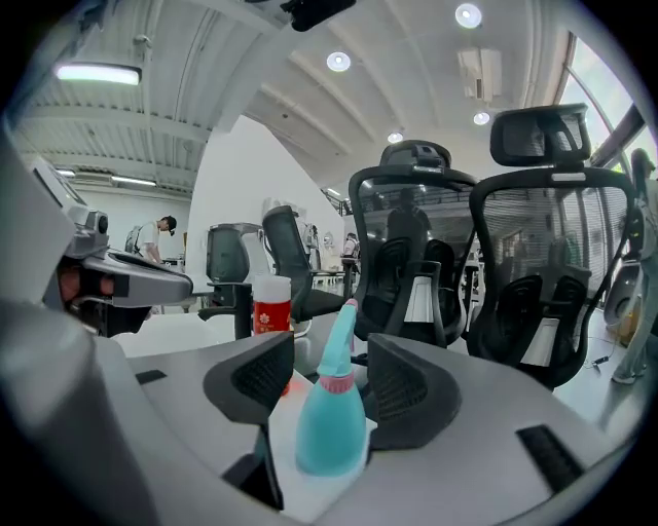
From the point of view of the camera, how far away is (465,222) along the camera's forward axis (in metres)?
0.451

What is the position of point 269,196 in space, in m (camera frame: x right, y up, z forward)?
(-1.193, 1.255, 2.892)

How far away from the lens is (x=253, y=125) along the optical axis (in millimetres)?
2438

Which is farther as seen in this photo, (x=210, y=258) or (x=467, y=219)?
(x=210, y=258)

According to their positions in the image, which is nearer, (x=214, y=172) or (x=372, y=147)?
(x=214, y=172)

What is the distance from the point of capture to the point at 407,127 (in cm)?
386.0

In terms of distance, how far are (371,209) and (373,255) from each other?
171 mm

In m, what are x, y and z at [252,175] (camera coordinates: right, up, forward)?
(-1.443, 1.579, 2.541)

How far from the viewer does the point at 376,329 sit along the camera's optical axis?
1.816 feet

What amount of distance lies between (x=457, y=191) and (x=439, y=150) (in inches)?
6.53

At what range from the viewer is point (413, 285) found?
476mm

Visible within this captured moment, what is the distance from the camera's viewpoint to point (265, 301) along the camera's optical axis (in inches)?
8.39

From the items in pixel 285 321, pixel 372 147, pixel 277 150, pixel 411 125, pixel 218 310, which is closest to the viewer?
pixel 285 321

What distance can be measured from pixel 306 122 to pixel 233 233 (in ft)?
17.192

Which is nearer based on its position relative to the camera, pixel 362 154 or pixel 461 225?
pixel 461 225

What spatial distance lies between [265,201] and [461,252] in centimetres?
315.2

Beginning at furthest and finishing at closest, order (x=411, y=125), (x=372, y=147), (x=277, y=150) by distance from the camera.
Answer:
(x=372, y=147)
(x=411, y=125)
(x=277, y=150)

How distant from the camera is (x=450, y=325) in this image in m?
0.475

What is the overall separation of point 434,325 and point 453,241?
308 mm

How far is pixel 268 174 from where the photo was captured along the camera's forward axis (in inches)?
111.64

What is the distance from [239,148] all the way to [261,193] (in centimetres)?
90.4

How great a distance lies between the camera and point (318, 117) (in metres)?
4.195

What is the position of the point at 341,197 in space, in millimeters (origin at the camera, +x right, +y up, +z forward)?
(574, 2783, 6754)
